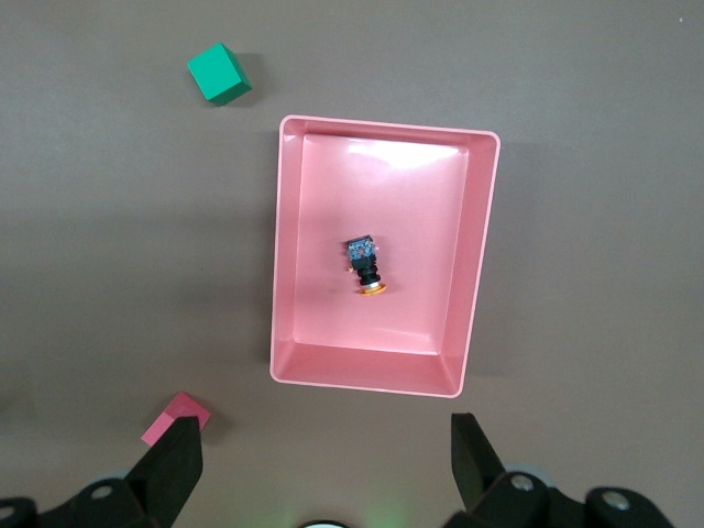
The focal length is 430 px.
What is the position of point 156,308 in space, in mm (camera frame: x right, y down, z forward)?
(-292, 63, 626)

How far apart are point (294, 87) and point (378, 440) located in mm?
529

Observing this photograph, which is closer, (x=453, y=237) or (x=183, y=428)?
(x=183, y=428)

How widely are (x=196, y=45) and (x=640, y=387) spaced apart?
30.78 inches

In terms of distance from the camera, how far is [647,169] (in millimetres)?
551

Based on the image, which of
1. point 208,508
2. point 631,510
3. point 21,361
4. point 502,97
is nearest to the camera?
point 631,510

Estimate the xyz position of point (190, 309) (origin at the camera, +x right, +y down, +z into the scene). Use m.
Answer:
(-0.241, 0.065, 0.624)

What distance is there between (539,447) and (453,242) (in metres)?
0.354

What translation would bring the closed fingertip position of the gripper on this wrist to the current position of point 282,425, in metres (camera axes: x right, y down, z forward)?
(-0.103, 0.189, 0.499)

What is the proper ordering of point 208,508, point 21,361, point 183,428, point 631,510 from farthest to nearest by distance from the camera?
point 208,508 → point 21,361 → point 183,428 → point 631,510

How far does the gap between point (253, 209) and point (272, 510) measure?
1.636ft

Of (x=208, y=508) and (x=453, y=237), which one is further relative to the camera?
(x=208, y=508)

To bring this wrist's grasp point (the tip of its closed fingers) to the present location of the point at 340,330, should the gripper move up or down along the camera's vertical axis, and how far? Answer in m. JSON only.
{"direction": "down", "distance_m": 0.035}

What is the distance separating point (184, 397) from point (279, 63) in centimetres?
50.3

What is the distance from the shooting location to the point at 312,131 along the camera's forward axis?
1.789 ft

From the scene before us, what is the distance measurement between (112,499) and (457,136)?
48.1 centimetres

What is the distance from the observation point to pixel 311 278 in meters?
0.608

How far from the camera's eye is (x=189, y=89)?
553 millimetres

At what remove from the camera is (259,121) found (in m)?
0.559

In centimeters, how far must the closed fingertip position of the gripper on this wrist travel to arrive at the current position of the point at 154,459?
6.4

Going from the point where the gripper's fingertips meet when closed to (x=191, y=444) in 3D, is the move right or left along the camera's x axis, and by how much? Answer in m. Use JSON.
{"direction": "left", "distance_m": 0.044}

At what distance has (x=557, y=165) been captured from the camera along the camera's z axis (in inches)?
21.85

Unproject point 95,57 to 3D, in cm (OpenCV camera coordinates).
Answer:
(-33.8, -27.1, 54.8)

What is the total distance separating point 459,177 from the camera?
22.17 inches

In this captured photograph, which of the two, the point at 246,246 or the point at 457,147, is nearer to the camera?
the point at 457,147

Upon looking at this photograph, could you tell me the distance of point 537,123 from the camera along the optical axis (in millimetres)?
544

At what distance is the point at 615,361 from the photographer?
24.21 inches
